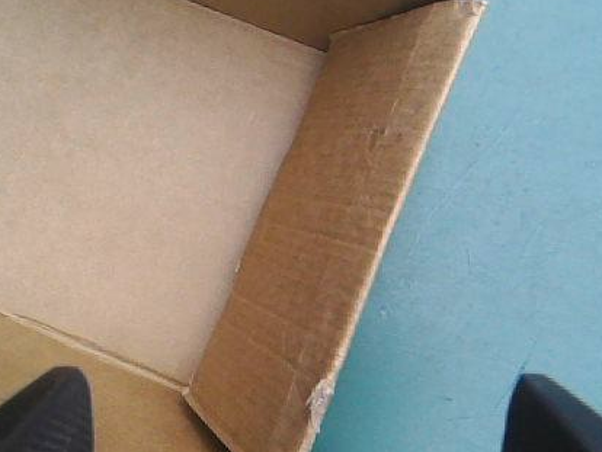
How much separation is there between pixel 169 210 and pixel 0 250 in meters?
0.08

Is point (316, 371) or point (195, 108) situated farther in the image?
point (195, 108)

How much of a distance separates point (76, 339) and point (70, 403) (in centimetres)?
24.1

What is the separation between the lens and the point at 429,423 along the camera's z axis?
332 millimetres

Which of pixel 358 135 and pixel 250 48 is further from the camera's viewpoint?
pixel 250 48

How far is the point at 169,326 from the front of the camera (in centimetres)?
33.7

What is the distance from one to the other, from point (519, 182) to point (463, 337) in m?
0.08

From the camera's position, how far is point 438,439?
33.1 centimetres

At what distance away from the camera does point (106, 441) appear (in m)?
0.25

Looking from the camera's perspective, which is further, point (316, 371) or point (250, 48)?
point (250, 48)

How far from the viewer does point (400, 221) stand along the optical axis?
34.6cm

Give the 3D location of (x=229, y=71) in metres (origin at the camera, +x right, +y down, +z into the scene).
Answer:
(-0.035, -0.075, 0.351)

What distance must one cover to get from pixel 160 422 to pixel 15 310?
0.341 feet

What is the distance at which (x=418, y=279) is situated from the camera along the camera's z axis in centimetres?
34.2

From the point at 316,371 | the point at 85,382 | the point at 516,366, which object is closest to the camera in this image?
the point at 85,382

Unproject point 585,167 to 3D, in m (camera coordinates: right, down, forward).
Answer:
(0.135, -0.028, 0.345)

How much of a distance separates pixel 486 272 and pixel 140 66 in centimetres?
19.4

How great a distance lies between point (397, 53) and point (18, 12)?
0.20m

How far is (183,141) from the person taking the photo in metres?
0.35

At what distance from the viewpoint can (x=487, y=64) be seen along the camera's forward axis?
0.35m

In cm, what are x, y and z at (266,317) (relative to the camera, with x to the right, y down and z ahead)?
(-1.4, 3.7, 28.7)

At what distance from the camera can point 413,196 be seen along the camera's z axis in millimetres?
347

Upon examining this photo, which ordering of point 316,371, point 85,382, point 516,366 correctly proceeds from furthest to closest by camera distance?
point 516,366 → point 316,371 → point 85,382
